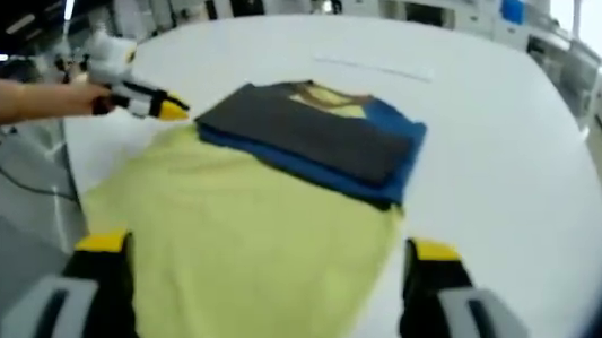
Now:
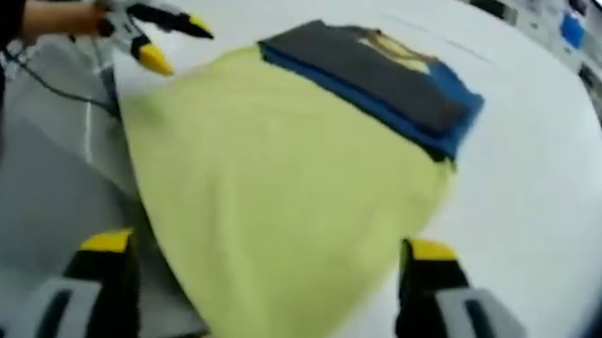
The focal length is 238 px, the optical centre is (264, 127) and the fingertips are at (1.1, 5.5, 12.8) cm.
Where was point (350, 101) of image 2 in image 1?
[288, 168]
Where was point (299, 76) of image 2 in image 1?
[236, 151]
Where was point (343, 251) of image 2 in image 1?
[299, 317]
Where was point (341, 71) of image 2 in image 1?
[275, 138]
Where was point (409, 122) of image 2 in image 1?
[349, 178]
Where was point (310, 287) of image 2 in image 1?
out of view
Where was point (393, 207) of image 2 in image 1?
[342, 269]
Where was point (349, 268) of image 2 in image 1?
[308, 332]
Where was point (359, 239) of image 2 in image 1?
[313, 305]
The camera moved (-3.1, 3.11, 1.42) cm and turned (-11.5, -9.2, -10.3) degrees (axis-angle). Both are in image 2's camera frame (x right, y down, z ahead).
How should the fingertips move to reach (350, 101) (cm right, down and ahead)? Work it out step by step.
In image 1: (288, 168)
Lens distortion: too large to triangulate
Depth by eye: about 25.7 cm
Right of the camera: about 9.8 cm
Down from the camera: about -3.0 cm
Offset = (right, down, depth) - fingertips = (9.8, -3.0, 25.7) - (1.1, 5.5, 12.8) = (8.7, -8.5, 12.9) cm
Would closing now pinch that exact spot? no
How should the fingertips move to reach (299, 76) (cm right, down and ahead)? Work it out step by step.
In image 1: (236, 151)
Lens distortion: small
Without the rotation = (236, 151) rotated by (11.5, 9.2, 10.3) degrees = (275, 101)
Parallax in y = 101 - 76 = 25 px
Pixels from centre = 101 - 127 = -26 px
Depth = (focal length * move down - pixels from centre * move ahead) / parallax = (238 * 3.11 - (-26) * 1.42) / 25 = (740.18 - (-36.92)) / 25 = 777.1 / 25 = 31.1 cm
Right of the camera: about 4.8 cm
Down from the camera: about -6.9 cm
Offset = (right, down, depth) - fingertips = (4.8, -6.9, 31.1) - (1.1, 5.5, 12.8) = (3.7, -12.4, 18.3) cm
Would closing now pinch that exact spot? no
